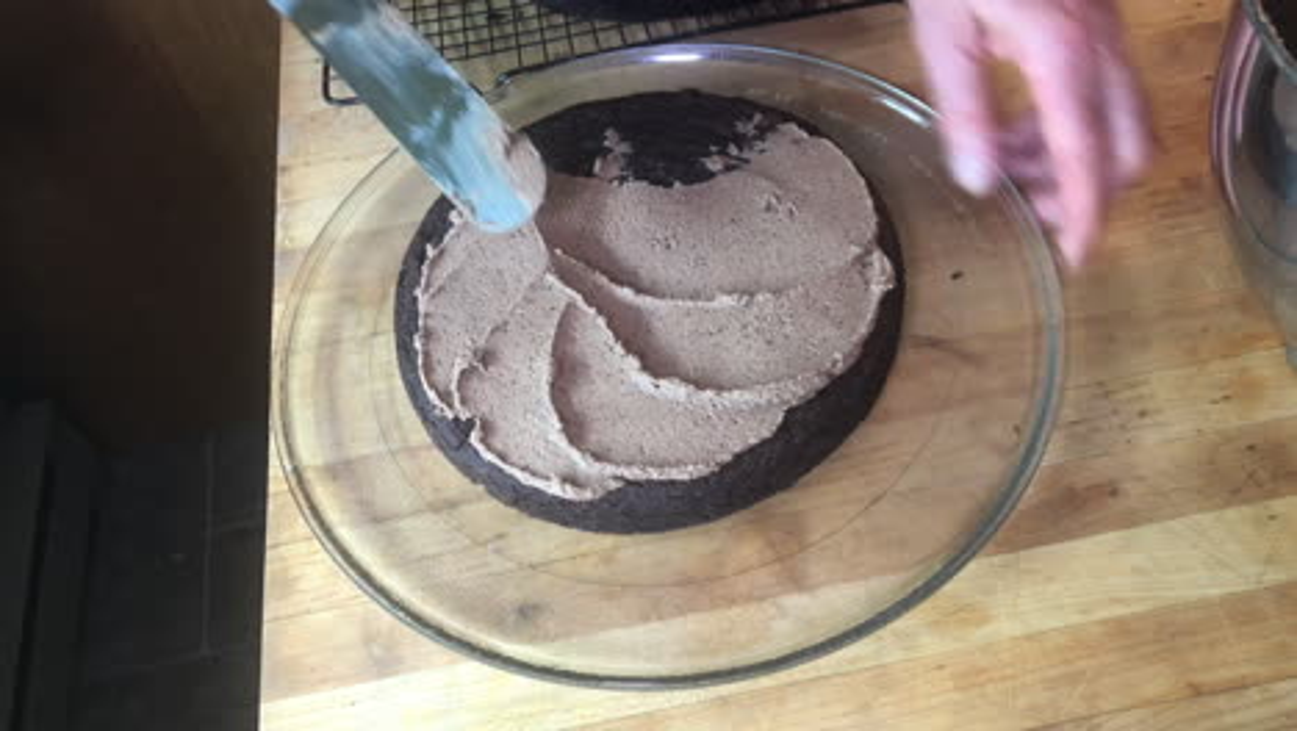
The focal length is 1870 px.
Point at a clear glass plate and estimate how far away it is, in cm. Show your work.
Location: (746, 555)
Edges: (297, 499), (1057, 344)
Size in pixels = √((1057 − 297)² + (499 − 344)²) = 776 px
True size ≈ 32.4 cm
Distance = focal length × true size ÷ size in pixels = 1870 × 32.4 ÷ 776 = 78.1 cm
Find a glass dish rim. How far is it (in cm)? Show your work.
Location: (755, 668)
Edges: (278, 441), (1060, 347)
Size in pixels = √((1060 − 278)² + (441 − 347)²) = 788 px
True size ≈ 32.5 cm
Distance = focal length × true size ÷ size in pixels = 1870 × 32.5 ÷ 788 = 77.1 cm
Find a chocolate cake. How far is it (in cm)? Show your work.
Location: (658, 314)
Edges: (419, 413), (885, 220)
Size in pixels = √((885 − 419)² + (413 − 220)²) = 504 px
True size ≈ 21.4 cm
Distance = focal length × true size ÷ size in pixels = 1870 × 21.4 ÷ 504 = 79.4 cm
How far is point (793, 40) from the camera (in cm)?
92.5
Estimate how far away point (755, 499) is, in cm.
77.2
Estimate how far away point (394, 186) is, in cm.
88.3
